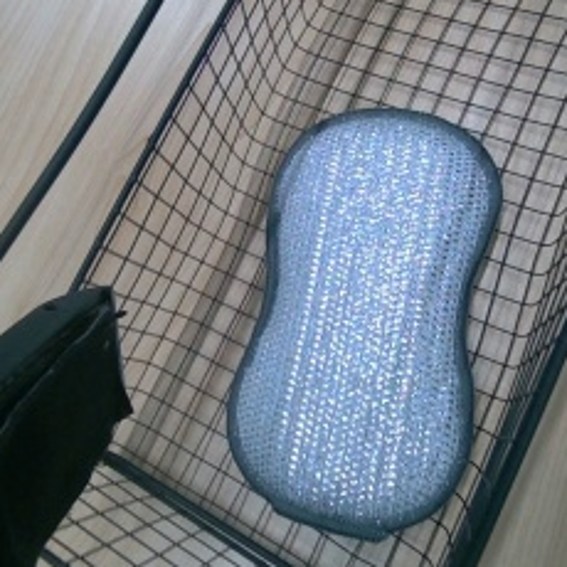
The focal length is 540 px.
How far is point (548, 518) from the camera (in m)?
0.195
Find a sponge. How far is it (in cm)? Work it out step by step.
Location: (368, 338)
Endpoints: (327, 529), (415, 112)
Apparent size = sqrt((415 - 327)**2 + (529 - 112)**2) = 426 px
True size ~ 16.6 cm
Distance = focal length * true size / apparent size = 540 * 16.6 / 426 = 21.0 cm
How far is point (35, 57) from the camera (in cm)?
31.5
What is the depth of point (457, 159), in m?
0.213
